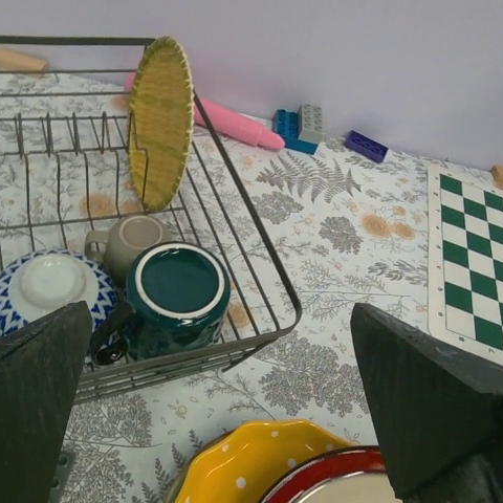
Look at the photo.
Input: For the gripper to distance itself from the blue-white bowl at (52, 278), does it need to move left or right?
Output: right
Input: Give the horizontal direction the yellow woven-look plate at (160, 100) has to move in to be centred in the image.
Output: right
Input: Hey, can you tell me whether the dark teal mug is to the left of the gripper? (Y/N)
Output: Y
